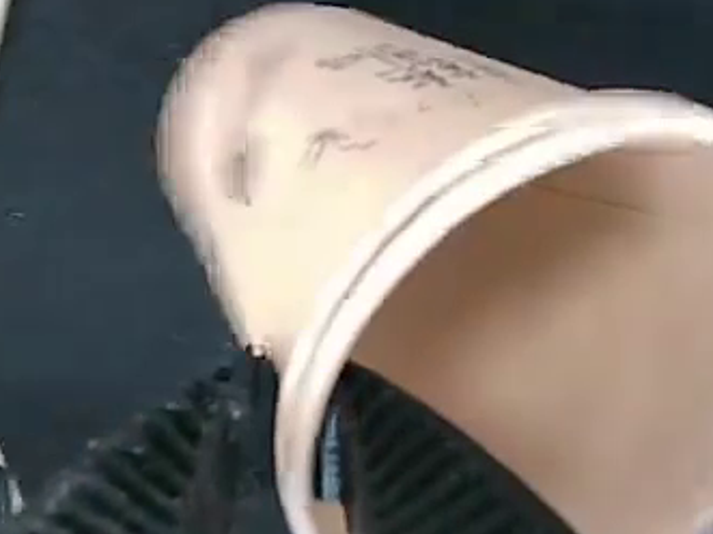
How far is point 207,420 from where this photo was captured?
4.60 inches

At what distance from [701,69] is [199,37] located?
98mm

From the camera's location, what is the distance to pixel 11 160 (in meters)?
0.208

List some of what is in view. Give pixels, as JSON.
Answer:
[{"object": "paper cup", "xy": [393, 160]}]

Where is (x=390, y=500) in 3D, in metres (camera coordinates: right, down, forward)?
(0.004, 0.025, 0.107)

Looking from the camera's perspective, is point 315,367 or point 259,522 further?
point 259,522

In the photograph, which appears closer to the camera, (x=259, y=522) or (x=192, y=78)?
(x=192, y=78)

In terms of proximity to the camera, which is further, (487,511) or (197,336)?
(197,336)

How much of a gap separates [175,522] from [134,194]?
0.395ft

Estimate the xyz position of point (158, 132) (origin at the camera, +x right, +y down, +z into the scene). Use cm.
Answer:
(-4.1, -2.8, 20.3)

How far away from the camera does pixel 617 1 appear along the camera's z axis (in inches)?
7.31

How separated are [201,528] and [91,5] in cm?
12.3

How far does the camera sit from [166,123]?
19.8 cm

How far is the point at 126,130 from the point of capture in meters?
0.203

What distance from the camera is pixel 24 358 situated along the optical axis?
23.3 cm

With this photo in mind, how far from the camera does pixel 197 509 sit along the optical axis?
0.104m

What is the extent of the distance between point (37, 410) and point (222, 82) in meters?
0.108

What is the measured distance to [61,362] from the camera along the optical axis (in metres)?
0.233
